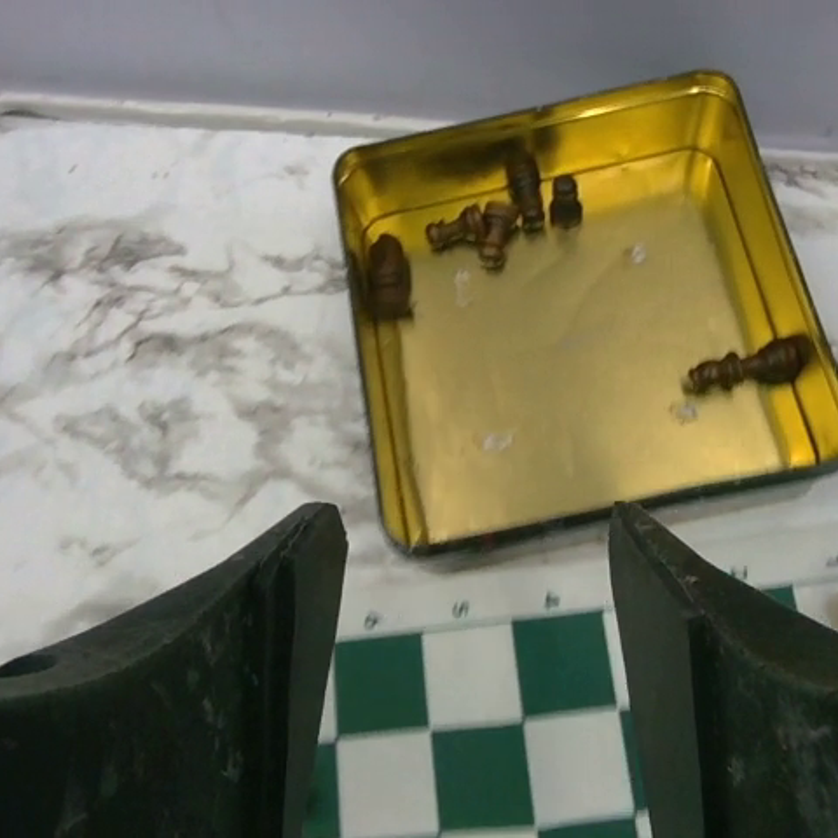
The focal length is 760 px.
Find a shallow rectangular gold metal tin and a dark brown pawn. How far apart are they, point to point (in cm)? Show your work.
Shallow rectangular gold metal tin: at (535, 419), depth ~ 32.5 cm
Dark brown pawn: at (524, 178), depth ~ 34.4 cm
Offset in the image plane ~ 11.0 cm
Depth offset = 34.4 - 32.5 = 1.9 cm
Total distance = sqrt(offset in the image plane**2 + depth offset**2) = sqrt(11.0**2 + 1.9**2) = 11.2 cm
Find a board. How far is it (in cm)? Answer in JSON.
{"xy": [477, 725], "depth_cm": 29.0}
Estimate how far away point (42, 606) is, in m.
0.323
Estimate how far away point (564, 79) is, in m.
0.349
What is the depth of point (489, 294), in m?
0.346
